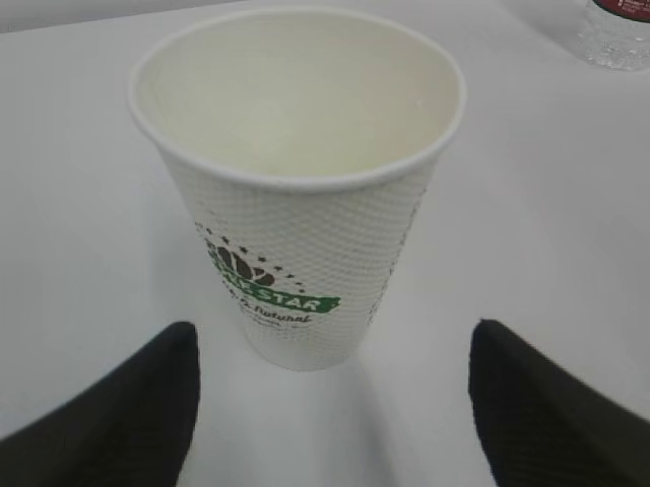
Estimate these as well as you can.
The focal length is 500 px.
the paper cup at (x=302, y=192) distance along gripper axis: 0.005 m
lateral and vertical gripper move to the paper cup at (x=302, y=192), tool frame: 0.007 m left / 0.040 m up
